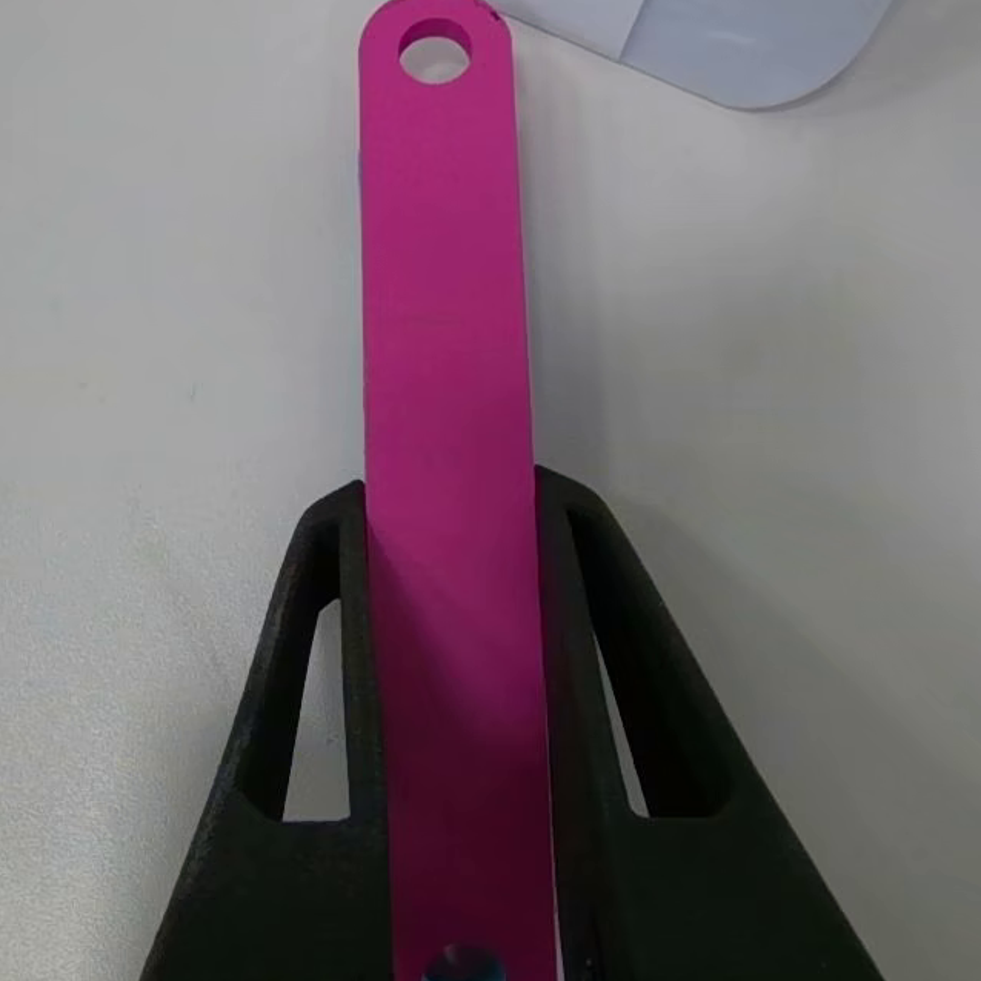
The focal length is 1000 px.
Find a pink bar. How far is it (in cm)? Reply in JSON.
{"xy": [448, 406], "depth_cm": 11.9}
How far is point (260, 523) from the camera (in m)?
0.130
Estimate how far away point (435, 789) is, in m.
0.114
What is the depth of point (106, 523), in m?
0.131
